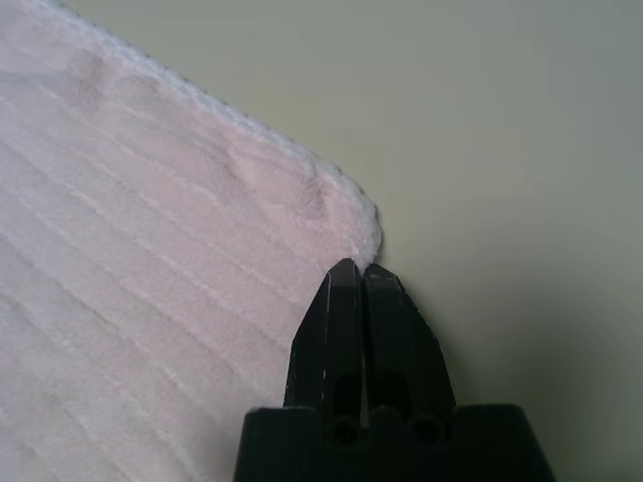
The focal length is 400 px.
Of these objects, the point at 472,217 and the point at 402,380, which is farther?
the point at 472,217

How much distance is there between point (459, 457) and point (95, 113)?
0.17 meters

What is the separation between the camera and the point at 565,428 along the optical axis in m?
0.11

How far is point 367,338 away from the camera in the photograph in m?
0.09

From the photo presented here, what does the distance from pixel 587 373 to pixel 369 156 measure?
96mm

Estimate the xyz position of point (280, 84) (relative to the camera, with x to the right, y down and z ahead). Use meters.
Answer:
(-0.014, -0.062, 0.156)

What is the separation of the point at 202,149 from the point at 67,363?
83 mm

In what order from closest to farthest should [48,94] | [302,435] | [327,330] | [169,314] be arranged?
[302,435] < [327,330] < [169,314] < [48,94]

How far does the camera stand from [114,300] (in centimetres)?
12.5

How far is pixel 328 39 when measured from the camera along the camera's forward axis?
0.534 feet

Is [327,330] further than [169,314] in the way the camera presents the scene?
No

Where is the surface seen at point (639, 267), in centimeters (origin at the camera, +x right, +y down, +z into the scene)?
(10.3, 0.8, 12.5)

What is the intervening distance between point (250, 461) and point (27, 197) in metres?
0.14

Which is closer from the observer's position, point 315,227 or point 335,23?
point 315,227

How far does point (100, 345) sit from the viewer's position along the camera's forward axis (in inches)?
4.72

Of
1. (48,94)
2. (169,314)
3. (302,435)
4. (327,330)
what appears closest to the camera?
(302,435)

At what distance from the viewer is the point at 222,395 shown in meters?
0.11

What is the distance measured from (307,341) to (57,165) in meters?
0.12

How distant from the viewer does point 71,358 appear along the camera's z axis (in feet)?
0.39

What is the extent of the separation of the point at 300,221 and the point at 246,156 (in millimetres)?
34

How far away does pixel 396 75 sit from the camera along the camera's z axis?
155 mm

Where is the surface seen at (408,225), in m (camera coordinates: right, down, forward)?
(0.031, -0.006, 0.134)

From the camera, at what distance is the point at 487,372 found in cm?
11.7
